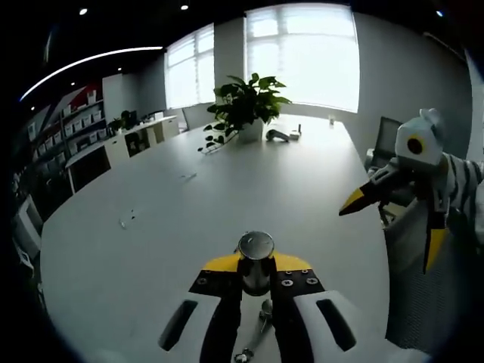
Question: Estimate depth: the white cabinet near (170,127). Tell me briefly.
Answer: Roughly 268.3 centimeters.

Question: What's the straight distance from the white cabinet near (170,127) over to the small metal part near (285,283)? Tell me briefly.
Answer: They're about 330.2 centimeters apart.

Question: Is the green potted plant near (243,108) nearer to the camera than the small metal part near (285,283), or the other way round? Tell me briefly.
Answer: It looks like the small metal part is nearer.

